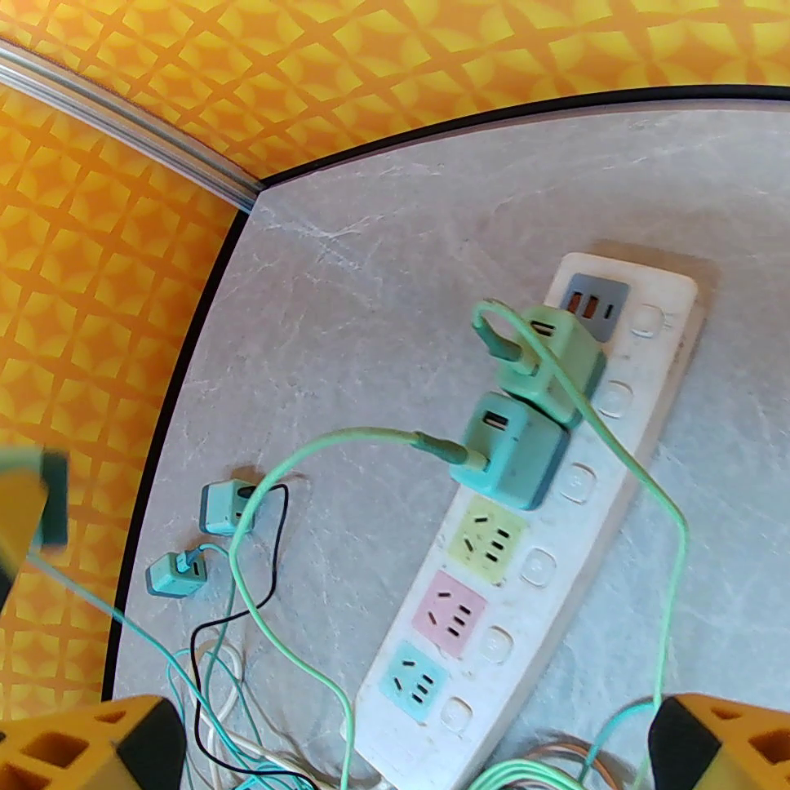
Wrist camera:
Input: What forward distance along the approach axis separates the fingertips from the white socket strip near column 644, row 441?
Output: 5.7 inches
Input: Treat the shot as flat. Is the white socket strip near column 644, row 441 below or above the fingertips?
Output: above
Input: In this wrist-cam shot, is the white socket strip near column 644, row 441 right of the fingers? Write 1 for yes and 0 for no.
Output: 1
